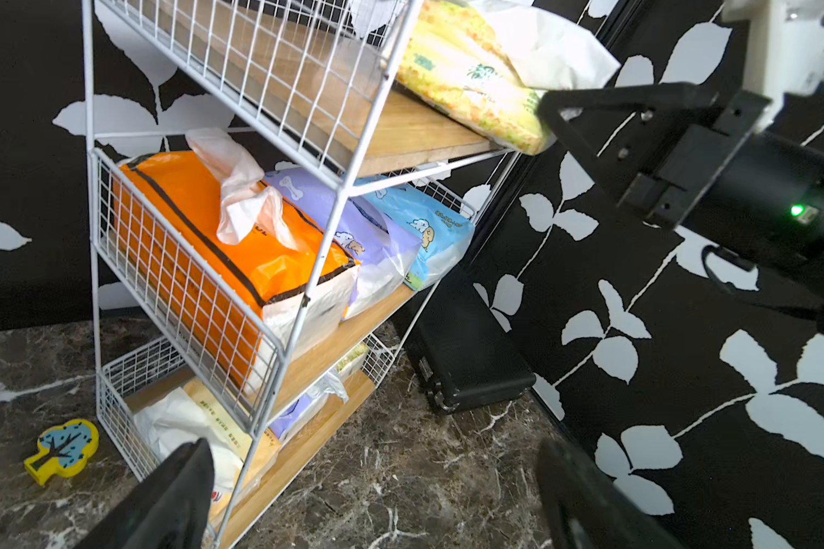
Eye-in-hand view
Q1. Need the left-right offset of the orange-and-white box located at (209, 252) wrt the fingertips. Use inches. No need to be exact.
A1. 4 in to the left to line up with the orange-and-white box located at (209, 252).

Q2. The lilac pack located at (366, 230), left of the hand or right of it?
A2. Easy: left.

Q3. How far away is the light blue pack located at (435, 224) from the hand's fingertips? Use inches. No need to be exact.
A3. Looks like 12 in.

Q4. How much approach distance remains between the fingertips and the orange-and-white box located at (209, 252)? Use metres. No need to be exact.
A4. 0.13 m in the pointing direction.

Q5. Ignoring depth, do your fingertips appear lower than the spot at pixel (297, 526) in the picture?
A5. No.

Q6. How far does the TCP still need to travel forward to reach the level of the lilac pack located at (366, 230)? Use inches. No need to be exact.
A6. Estimated 9 in.

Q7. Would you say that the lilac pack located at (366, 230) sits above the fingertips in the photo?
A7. Yes.

